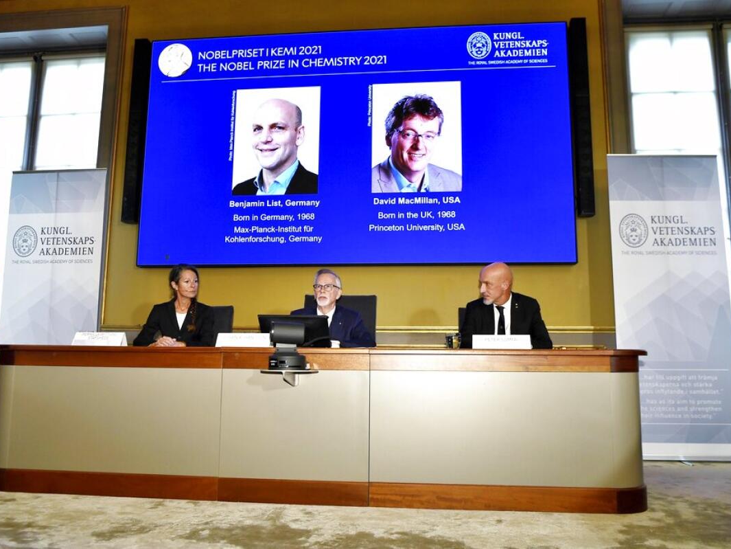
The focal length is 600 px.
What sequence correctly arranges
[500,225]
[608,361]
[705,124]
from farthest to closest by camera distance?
[705,124] > [500,225] > [608,361]

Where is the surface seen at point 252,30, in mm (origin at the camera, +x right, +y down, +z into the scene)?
(-1016, -2197, 5367)

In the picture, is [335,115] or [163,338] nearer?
[163,338]

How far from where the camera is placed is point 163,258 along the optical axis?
16.3ft

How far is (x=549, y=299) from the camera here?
4792mm

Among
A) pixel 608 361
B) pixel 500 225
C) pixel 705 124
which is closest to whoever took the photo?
pixel 608 361

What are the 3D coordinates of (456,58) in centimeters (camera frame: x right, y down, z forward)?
(75, -177, 491)

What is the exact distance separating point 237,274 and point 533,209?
8.12 feet

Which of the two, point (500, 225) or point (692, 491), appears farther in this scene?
point (500, 225)

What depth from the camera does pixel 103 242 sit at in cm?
523

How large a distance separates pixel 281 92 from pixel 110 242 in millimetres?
2001

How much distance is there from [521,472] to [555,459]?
168mm

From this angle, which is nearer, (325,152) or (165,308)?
(165,308)

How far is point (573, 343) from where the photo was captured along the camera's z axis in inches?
188

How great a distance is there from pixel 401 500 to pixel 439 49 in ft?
11.9

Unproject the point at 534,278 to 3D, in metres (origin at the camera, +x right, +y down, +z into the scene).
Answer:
(1.35, 0.03, 4.81)

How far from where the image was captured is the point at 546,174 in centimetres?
474

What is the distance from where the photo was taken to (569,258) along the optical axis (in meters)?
4.69

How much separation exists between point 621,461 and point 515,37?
3530mm

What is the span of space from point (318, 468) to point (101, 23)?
4.88 metres

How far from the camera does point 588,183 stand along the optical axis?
15.3ft

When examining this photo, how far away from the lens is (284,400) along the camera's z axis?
2.87 meters

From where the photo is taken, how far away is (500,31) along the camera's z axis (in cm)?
493
